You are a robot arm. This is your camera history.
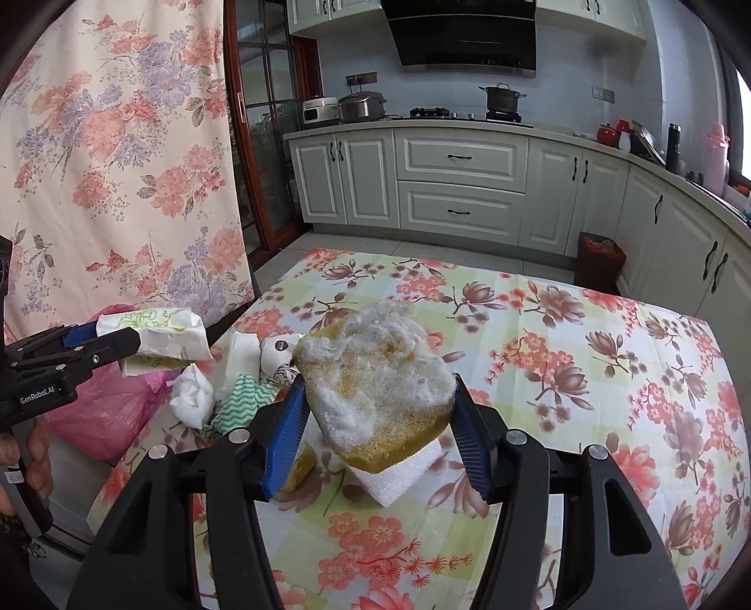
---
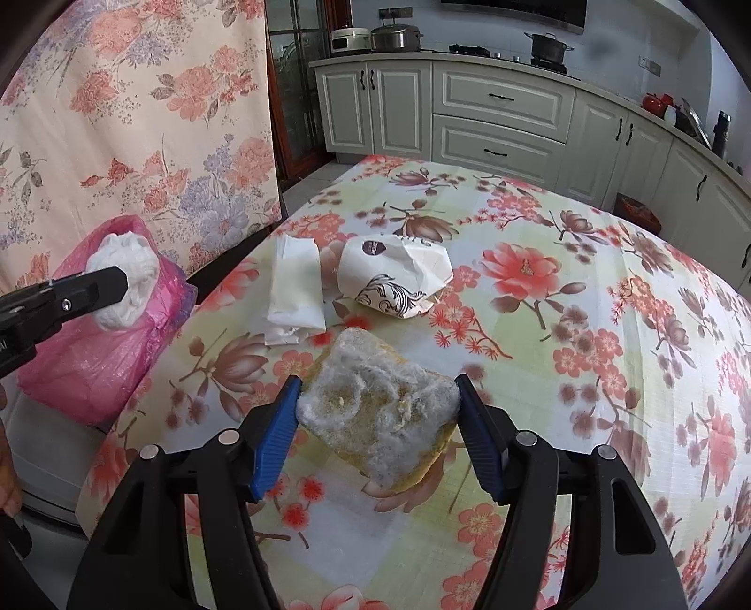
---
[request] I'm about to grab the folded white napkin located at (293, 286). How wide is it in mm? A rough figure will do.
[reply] 39 mm.
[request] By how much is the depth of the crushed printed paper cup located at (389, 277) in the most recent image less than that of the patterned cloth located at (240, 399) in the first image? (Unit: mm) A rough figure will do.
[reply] 68 mm.
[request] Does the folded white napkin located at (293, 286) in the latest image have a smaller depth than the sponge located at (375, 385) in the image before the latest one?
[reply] Nope.
